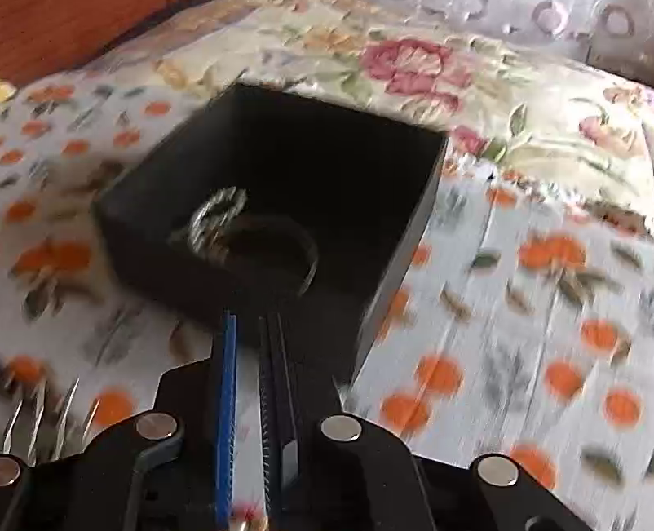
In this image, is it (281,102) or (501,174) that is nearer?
(281,102)

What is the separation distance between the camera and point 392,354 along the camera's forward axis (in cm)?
22.5

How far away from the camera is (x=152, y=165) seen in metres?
0.227

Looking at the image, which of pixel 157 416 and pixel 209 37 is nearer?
pixel 157 416

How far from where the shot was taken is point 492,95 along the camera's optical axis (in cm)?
98.5

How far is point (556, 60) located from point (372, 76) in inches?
21.20

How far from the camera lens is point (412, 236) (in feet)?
0.724

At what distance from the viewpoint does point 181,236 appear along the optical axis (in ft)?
0.846

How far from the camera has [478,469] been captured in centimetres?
7.5

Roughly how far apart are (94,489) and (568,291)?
0.253 meters

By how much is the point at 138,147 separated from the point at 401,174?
0.606ft

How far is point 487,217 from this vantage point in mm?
291

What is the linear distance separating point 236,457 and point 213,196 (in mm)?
150

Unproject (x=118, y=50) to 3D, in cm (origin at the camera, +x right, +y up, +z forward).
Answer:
(-41.8, 43.5, 89.4)

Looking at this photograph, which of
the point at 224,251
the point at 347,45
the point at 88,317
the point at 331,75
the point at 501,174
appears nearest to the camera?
the point at 88,317

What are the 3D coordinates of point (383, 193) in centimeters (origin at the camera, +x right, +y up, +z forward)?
(3.1, 3.8, 26.8)

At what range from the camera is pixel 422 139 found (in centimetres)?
24.6
